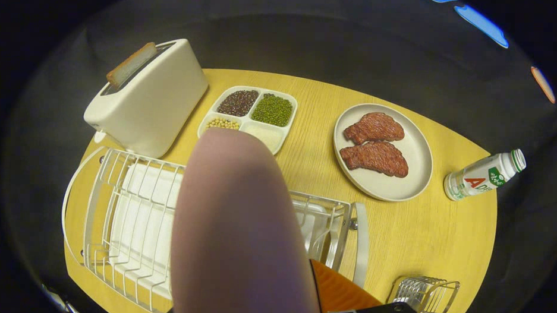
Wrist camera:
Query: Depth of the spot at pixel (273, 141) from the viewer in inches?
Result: 12.8 inches.
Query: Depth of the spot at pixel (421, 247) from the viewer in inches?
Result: 9.3 inches.
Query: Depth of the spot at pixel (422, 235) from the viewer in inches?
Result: 9.7 inches.
